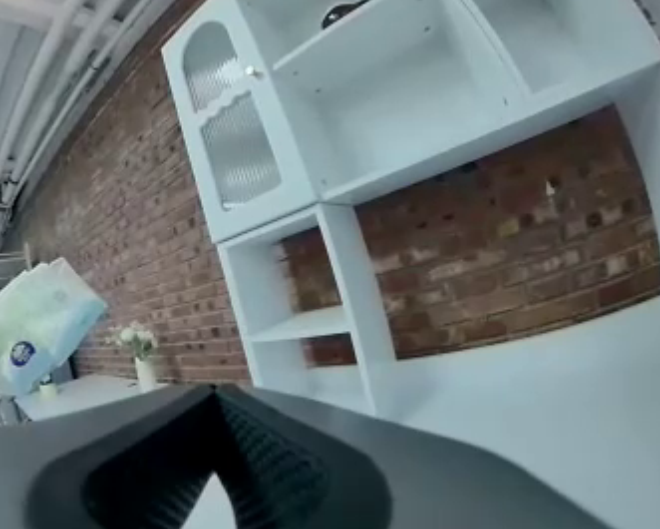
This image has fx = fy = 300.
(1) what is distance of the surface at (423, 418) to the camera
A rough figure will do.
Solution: approximately 0.66 meters
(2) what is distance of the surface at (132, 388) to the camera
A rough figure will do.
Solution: approximately 1.30 meters
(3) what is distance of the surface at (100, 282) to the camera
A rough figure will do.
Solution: approximately 1.50 meters
